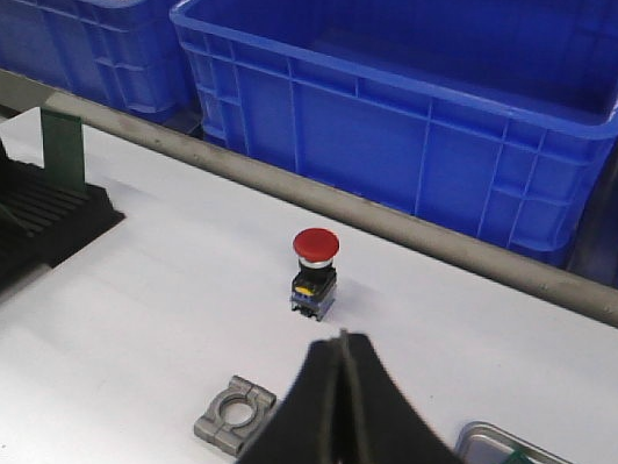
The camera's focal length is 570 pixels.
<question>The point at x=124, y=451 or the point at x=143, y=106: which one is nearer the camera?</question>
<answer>point at x=124, y=451</answer>
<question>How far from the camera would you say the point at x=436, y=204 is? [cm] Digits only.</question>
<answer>54.9</answer>
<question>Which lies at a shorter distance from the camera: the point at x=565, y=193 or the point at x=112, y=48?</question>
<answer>point at x=565, y=193</answer>
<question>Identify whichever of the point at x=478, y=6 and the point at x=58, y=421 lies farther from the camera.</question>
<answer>point at x=478, y=6</answer>
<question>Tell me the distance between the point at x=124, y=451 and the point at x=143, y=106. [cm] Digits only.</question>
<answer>41.6</answer>
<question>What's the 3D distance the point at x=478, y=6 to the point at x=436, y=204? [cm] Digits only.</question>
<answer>31.1</answer>
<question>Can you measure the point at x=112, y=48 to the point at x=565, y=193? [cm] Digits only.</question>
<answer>49.0</answer>
